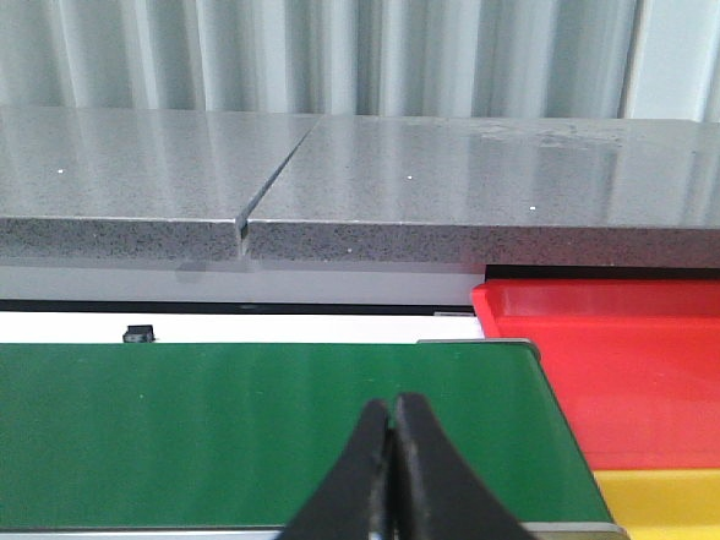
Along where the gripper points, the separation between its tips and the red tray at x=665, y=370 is 0.32 m.
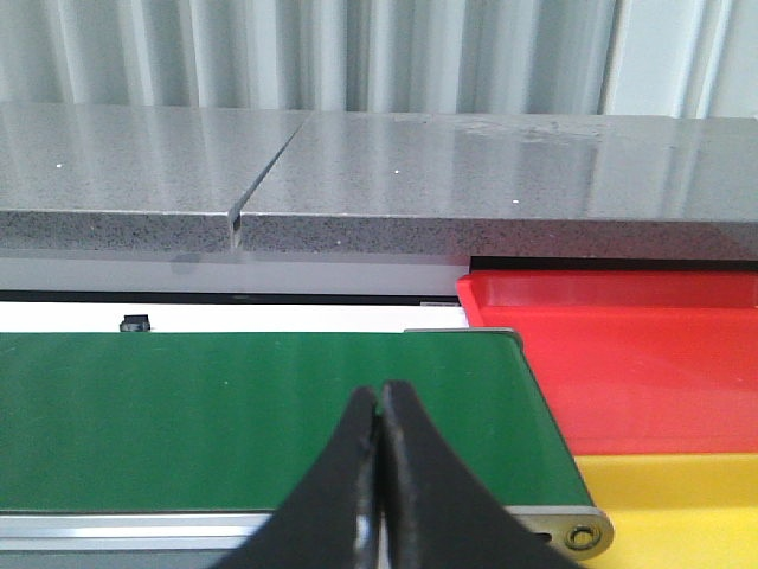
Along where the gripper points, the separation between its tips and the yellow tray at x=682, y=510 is 0.16 m.
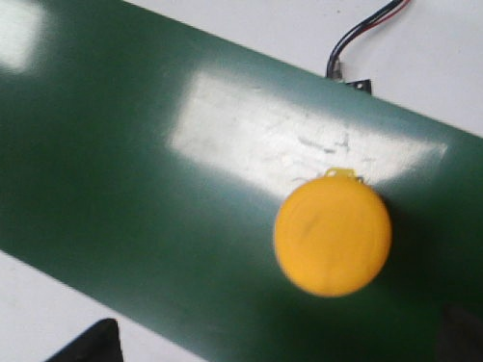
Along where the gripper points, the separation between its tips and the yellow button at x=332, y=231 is 0.03 m.
